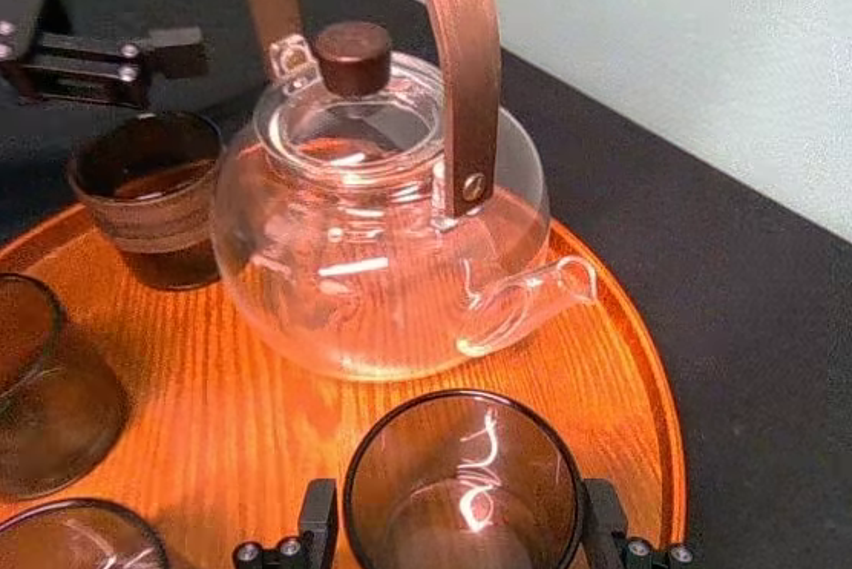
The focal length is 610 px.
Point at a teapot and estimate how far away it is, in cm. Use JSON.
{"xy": [382, 218], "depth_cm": 21.0}
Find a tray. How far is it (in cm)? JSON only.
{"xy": [229, 433], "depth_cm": 24.9}
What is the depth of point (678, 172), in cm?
35.1
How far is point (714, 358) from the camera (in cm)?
26.7
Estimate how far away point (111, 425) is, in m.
0.243
